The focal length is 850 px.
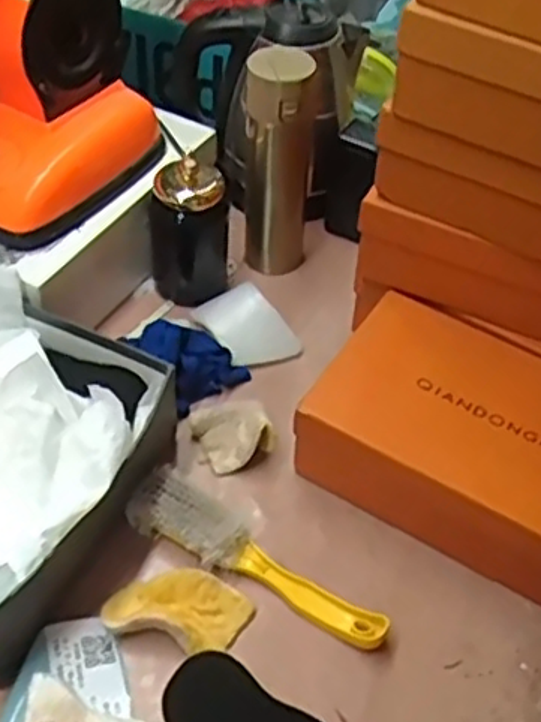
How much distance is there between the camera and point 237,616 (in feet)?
2.19

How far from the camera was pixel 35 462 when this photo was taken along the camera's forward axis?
64.6 cm

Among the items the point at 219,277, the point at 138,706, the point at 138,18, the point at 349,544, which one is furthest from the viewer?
the point at 138,18

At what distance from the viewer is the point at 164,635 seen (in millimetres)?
654

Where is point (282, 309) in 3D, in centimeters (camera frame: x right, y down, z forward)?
(1.3, -5.6, 92.6)

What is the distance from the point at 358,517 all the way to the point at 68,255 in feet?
1.14

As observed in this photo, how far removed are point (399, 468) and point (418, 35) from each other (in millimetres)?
326

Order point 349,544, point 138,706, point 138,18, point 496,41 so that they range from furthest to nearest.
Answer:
point 138,18 > point 349,544 > point 138,706 > point 496,41

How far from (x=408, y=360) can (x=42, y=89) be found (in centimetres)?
39.5

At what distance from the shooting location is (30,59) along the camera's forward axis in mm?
721

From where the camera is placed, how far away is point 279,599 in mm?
679

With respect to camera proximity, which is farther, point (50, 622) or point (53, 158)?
point (53, 158)

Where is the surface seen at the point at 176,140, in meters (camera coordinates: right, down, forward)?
(-0.102, -0.240, 0.919)

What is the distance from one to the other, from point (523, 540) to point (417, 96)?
344mm

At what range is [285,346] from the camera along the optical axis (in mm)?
850

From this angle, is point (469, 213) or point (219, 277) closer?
point (469, 213)

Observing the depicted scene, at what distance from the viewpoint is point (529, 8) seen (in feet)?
1.80

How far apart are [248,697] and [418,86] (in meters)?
0.46

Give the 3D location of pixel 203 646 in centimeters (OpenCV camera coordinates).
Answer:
(-5.0, 21.2, 64.5)

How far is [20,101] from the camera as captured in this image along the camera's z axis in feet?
2.47

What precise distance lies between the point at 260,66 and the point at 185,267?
211 millimetres

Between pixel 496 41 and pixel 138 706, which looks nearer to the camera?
pixel 496 41

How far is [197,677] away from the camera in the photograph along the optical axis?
23.98 inches
